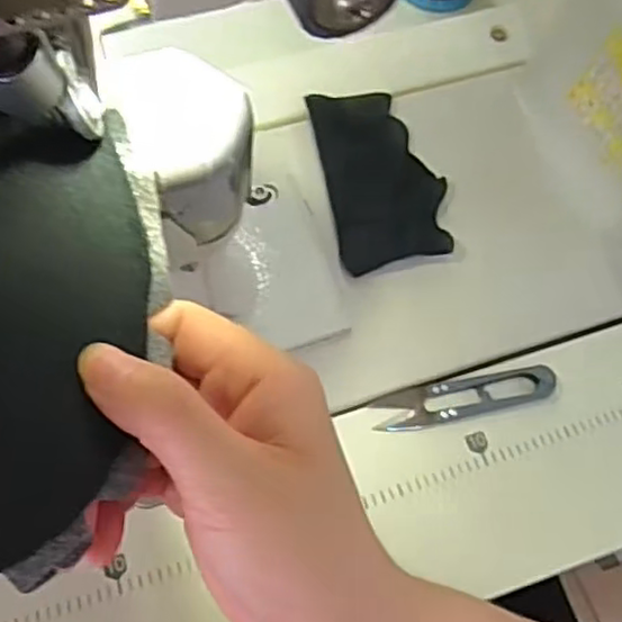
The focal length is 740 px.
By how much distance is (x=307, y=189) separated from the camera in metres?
0.441

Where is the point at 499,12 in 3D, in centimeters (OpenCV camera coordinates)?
(12.8, -20.1, 50.7)

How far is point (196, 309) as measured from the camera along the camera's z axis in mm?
237

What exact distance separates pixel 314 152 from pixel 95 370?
27.2cm

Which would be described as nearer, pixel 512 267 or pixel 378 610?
pixel 378 610

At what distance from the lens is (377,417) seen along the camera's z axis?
40.7 centimetres

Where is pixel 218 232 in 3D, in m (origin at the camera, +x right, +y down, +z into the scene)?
(-0.037, -0.032, 0.300)

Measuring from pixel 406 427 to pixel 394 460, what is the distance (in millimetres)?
19

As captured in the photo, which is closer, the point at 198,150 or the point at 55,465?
the point at 55,465

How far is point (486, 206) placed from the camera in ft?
1.469

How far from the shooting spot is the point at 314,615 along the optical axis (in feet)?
0.709

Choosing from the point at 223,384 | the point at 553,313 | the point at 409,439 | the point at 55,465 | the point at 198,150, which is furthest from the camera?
the point at 553,313

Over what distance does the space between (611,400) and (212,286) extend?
0.756 ft

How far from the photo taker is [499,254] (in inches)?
17.51

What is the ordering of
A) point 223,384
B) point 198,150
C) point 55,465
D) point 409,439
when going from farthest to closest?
point 409,439 > point 198,150 > point 223,384 > point 55,465

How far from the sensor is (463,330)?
0.436m

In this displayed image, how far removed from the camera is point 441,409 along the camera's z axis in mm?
408

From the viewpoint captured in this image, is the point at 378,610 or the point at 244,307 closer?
the point at 378,610

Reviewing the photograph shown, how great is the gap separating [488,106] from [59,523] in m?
0.366

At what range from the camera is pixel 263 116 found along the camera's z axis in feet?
1.490

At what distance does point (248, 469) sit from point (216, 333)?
4.6 cm

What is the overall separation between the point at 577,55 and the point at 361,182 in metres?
0.137

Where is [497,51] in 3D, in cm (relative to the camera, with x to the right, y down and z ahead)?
(12.4, -17.2, 49.7)
